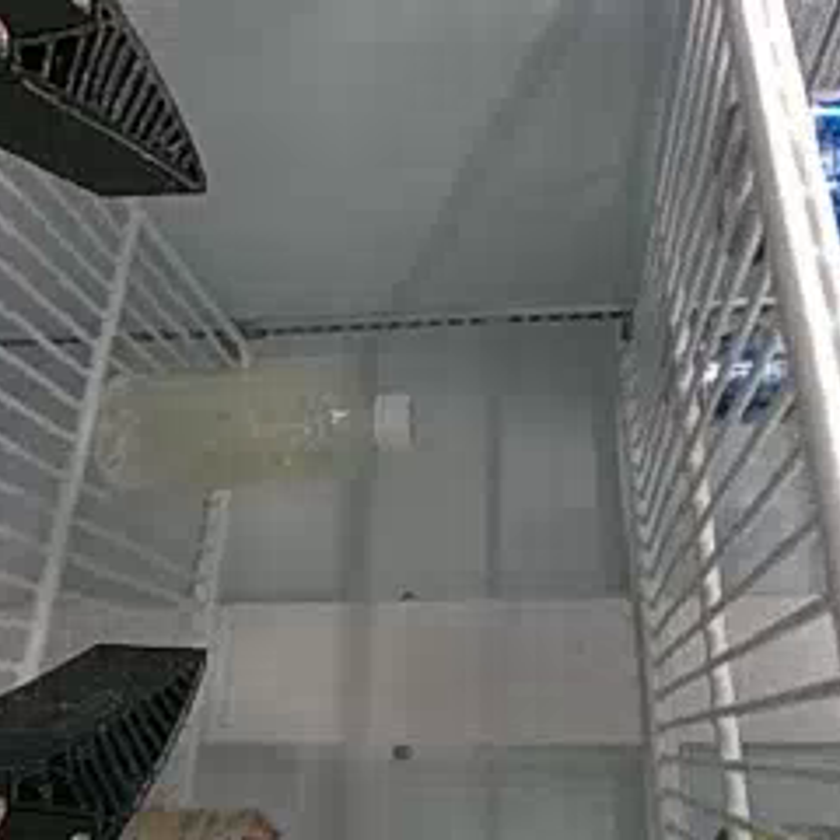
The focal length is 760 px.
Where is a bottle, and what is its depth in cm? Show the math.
Position in the image: (274, 421)
Endpoints: (97, 440), (410, 407)
Size in the image = √((410 − 97)² + (440 − 407)²) = 315 px
Actual size ≈ 15.3 cm
Depth = focal length × actual size / size in the image = 760 × 15.3 / 315 = 36.9 cm
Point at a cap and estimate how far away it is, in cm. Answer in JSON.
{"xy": [393, 404], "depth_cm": 37.4}
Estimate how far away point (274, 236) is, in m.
0.451
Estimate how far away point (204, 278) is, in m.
0.491
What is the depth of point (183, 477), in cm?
36.9
